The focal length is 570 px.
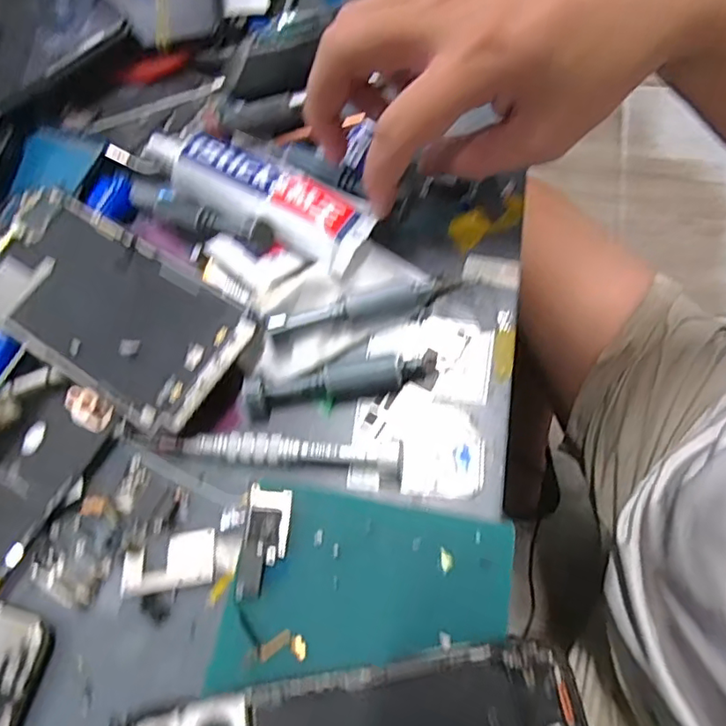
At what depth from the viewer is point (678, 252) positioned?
1.098 meters

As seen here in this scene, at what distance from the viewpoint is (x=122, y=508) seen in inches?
9.88

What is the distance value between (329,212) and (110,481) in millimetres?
164

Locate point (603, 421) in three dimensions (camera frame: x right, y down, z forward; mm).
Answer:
(226, 55, 534)

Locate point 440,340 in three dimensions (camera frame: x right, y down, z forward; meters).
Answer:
(0.038, -0.011, 0.279)

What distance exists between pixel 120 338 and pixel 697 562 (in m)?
0.342

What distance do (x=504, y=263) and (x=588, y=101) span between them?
8.4 cm

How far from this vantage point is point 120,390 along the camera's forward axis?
259 millimetres

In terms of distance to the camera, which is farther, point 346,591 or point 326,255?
point 326,255

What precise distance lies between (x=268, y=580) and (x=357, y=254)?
0.162 metres

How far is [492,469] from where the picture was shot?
25.1cm

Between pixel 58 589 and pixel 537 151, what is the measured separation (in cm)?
28.1

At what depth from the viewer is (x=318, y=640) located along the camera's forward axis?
8.44 inches

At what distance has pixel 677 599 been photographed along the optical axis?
0.341 meters

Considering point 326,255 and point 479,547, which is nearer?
point 479,547

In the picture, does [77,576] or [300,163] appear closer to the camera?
[77,576]

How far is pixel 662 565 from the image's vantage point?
1.177ft

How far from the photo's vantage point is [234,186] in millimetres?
293

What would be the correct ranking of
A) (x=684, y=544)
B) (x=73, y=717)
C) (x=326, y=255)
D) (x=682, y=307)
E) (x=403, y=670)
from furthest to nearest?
(x=682, y=307), (x=684, y=544), (x=326, y=255), (x=73, y=717), (x=403, y=670)

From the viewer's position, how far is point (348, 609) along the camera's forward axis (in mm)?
219

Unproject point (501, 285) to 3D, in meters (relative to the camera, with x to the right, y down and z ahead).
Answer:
(0.071, -0.039, 0.291)

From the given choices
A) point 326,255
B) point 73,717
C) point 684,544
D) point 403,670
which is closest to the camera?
point 403,670

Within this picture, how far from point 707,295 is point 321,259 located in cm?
102.6
